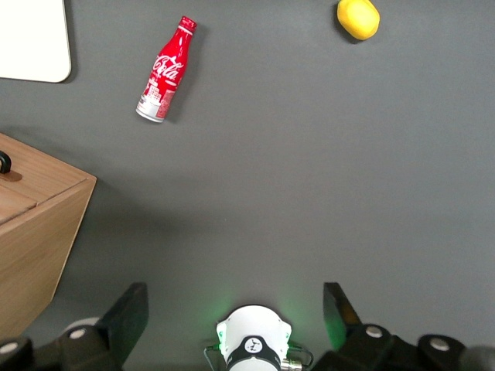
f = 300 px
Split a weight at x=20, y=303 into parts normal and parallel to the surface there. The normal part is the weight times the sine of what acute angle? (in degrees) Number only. 0
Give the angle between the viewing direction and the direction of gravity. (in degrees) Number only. 19
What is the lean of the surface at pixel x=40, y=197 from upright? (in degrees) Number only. 2
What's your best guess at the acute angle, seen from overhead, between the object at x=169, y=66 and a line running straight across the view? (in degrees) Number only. 61
